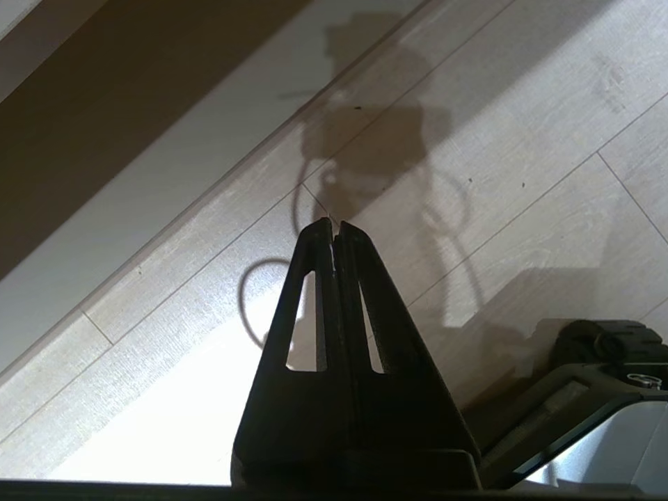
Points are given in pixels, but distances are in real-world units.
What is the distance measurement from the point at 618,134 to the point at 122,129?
21.95 inches

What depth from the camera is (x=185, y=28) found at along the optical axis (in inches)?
17.10

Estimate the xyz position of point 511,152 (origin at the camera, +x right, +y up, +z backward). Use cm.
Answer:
(20.6, 11.6, -55.0)

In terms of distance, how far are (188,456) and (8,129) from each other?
0.431 metres

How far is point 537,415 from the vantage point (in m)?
0.358

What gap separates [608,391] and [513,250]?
0.249 metres

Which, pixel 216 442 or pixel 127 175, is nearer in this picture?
pixel 127 175

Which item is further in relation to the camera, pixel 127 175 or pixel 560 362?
pixel 560 362

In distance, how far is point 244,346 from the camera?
54.7 centimetres

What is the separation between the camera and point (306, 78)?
0.449 meters

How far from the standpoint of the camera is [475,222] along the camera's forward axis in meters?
0.554

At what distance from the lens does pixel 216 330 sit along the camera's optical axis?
1.780 ft

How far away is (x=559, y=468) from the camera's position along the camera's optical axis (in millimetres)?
325

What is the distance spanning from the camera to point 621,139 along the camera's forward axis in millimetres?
558

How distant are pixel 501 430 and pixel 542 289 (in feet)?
0.782

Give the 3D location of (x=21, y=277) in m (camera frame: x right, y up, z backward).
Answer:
(-0.332, -0.029, -0.447)

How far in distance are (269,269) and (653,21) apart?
0.522 metres

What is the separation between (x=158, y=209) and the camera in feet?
1.479

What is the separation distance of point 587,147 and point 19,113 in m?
0.627

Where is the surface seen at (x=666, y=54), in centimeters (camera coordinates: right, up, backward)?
(37.8, 22.4, -55.2)

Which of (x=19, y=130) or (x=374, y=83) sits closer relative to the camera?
(x=19, y=130)
